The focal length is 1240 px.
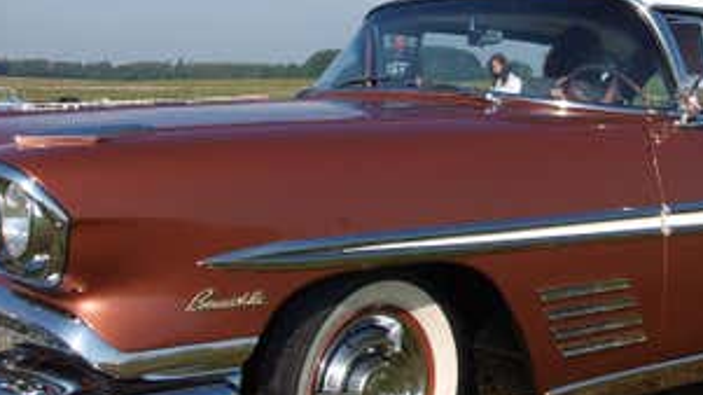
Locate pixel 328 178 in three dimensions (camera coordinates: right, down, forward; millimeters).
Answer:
(-50, -41, 2757)

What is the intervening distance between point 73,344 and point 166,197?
0.34 metres

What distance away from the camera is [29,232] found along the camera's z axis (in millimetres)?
2506

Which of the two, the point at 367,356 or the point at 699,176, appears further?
the point at 699,176

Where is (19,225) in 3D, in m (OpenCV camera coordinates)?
(-0.66, 0.06, 2.53)

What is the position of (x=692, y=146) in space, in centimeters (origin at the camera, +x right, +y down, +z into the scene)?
(98, -15, 349)

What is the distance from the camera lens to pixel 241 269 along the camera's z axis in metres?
2.58

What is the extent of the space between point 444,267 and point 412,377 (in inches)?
11.1

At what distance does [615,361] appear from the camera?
3.25 metres

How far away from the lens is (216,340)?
257 cm

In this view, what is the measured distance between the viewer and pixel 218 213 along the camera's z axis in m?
2.58

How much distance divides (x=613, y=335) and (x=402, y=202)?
0.77 metres

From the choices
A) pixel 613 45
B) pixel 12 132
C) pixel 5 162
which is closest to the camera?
pixel 5 162

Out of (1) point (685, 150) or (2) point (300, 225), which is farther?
(1) point (685, 150)

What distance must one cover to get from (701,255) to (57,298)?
70.4 inches

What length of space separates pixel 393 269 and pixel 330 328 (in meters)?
0.22

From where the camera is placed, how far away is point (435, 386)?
3.06 meters

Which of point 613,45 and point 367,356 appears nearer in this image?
point 367,356

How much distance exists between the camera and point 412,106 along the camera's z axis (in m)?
3.65

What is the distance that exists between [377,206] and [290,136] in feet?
0.82

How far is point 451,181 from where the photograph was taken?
2.95 metres

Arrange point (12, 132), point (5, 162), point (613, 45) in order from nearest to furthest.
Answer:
point (5, 162) < point (12, 132) < point (613, 45)

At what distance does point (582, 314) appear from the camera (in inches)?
124
